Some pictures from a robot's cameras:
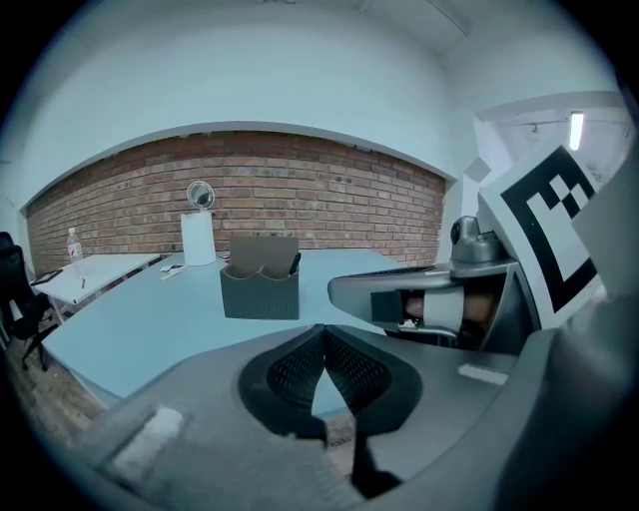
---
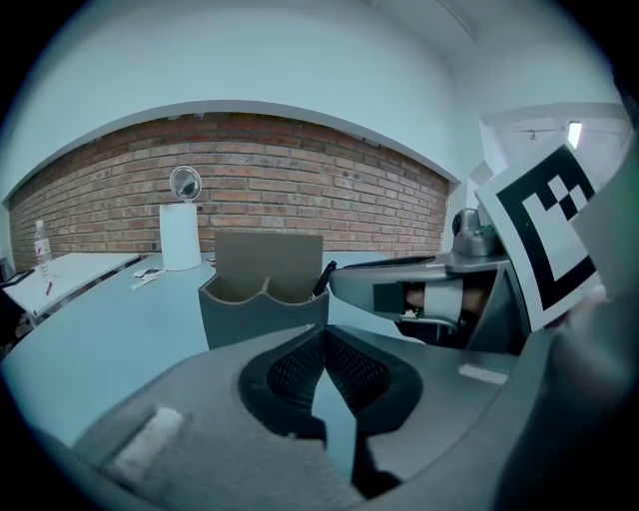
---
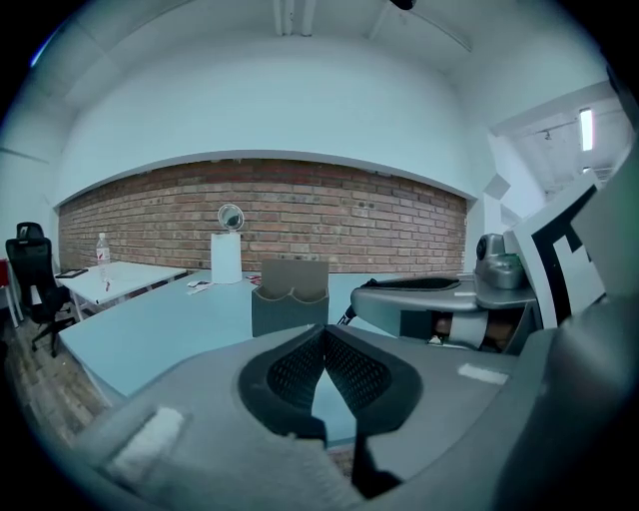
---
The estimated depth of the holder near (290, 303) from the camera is 27.4 centimetres.
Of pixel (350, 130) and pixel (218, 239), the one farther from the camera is pixel (350, 130).
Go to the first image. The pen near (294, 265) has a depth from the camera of 27.4 centimetres.
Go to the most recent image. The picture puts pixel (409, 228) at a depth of 94.1 centimetres.
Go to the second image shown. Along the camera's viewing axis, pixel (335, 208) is 76.2 centimetres out.
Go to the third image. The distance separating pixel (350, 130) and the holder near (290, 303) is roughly 91.8 centimetres.
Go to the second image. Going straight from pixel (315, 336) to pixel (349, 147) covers 89.2 centimetres.
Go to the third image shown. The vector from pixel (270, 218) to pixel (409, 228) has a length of 89.5 centimetres.
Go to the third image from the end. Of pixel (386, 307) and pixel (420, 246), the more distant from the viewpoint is pixel (420, 246).
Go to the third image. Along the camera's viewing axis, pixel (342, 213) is 85.7 centimetres out.
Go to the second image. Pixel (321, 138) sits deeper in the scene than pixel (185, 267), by 25.8 centimetres.
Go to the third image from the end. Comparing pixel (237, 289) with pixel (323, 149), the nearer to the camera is pixel (237, 289).
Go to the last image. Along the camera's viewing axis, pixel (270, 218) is 79.2 centimetres out.
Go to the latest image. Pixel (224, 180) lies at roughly 72.5 centimetres from the camera.
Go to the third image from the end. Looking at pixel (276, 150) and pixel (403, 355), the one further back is pixel (276, 150).
